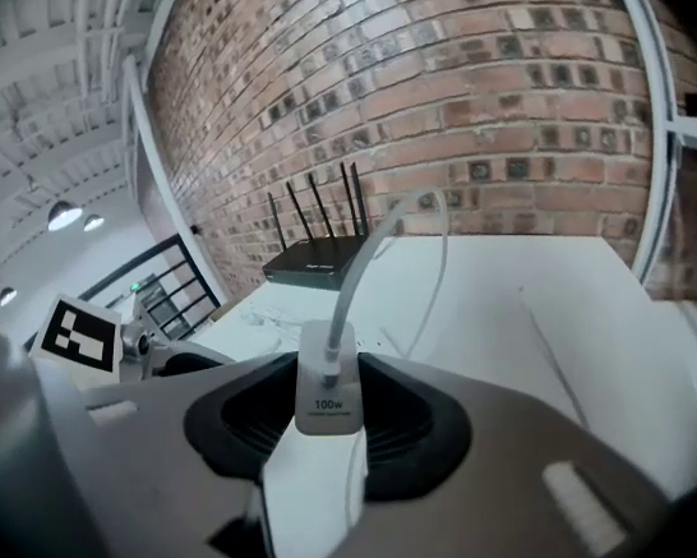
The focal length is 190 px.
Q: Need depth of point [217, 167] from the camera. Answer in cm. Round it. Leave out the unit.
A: 73
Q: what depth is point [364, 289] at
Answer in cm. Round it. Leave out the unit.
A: 37
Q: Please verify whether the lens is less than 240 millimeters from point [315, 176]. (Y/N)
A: N
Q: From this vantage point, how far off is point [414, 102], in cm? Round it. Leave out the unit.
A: 30
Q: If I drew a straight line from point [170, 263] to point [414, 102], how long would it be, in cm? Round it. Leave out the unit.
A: 186
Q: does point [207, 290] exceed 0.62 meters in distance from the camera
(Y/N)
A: Y
